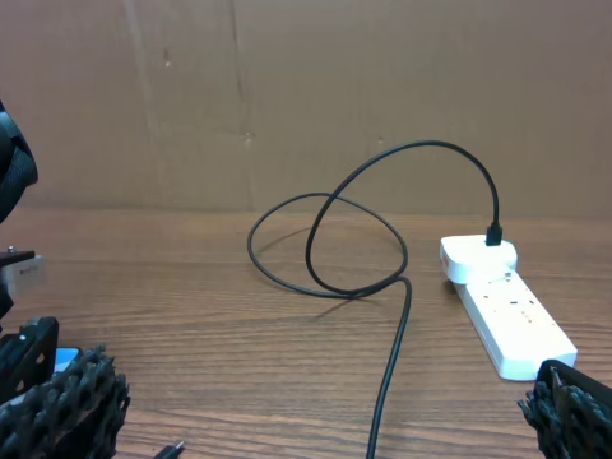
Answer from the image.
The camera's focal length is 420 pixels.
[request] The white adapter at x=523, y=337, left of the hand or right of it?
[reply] right
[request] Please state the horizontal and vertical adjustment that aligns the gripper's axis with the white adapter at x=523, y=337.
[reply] 6.1 in to the right, 6.0 in down
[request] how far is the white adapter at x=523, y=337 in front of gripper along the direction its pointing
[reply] roughly 7.9 in
